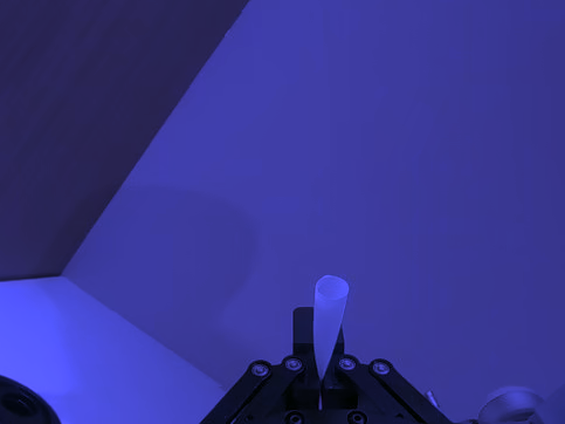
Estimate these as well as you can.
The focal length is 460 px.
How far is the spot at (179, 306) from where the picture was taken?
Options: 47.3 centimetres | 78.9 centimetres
78.9 centimetres

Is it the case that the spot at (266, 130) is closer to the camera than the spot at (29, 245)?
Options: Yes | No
No

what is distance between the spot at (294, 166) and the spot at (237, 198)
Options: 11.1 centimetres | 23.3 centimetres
11.1 centimetres

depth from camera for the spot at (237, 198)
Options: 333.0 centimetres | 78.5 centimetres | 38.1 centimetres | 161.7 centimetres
78.5 centimetres

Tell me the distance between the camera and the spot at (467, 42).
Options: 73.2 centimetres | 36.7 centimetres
73.2 centimetres

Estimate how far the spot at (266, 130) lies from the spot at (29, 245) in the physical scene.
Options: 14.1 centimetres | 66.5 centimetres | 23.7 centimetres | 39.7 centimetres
39.7 centimetres

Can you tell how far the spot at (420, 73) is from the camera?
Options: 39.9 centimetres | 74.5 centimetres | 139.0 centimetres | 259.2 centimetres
74.5 centimetres

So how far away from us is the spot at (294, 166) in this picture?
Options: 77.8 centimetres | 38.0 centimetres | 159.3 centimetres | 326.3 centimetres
77.8 centimetres

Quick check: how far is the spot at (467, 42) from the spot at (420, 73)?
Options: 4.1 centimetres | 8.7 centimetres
8.7 centimetres

